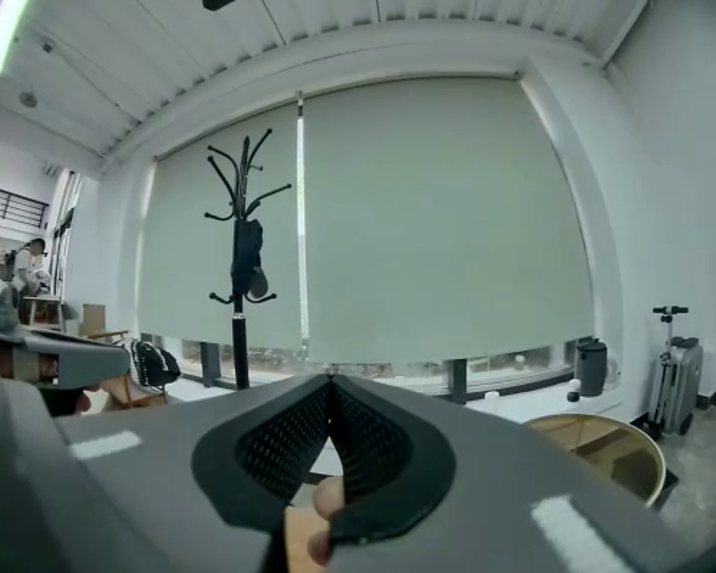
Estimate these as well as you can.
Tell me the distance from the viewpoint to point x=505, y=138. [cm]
105.1
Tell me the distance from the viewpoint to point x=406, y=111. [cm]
114.8
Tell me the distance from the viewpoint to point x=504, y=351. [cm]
101.8
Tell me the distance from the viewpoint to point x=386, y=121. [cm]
116.4
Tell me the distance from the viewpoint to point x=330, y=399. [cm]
11.0
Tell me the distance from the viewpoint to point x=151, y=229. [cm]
144.4
